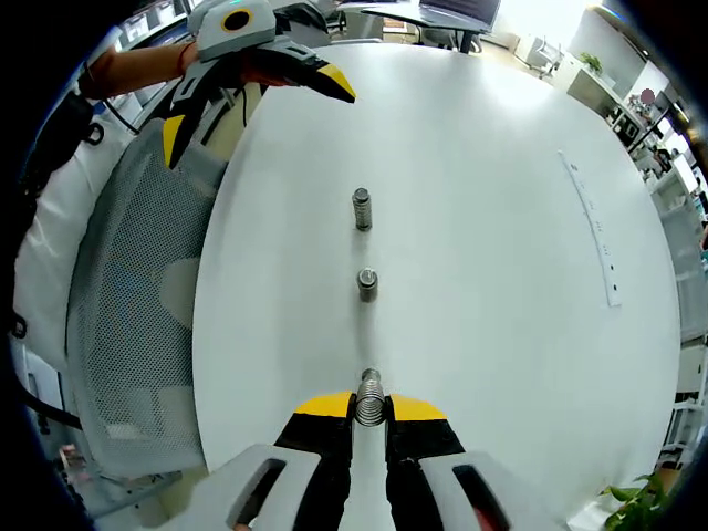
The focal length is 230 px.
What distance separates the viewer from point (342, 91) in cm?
15.4

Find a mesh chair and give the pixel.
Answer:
(145, 300)

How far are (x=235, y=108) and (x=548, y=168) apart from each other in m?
2.113

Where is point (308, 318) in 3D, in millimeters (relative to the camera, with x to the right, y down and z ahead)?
(-53, 33, 217)

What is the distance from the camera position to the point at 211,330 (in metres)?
0.216

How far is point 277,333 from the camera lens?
214 mm

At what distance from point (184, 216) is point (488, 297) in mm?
383

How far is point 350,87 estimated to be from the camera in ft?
0.506

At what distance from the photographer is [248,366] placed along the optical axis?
0.207 meters

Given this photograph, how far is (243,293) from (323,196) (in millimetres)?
138

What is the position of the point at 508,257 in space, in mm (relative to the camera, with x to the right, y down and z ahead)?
(161, -30, 226)

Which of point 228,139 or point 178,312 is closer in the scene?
point 178,312

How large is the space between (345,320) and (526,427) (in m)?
0.238

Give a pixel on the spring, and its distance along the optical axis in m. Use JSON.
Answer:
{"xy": [367, 399], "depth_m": 0.106}

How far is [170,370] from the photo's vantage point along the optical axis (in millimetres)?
199

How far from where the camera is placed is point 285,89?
1.053 feet

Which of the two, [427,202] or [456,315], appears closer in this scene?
[456,315]

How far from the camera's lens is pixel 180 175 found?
0.729 feet

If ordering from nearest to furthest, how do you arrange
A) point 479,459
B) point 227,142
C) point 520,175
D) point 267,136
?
point 479,459, point 520,175, point 267,136, point 227,142
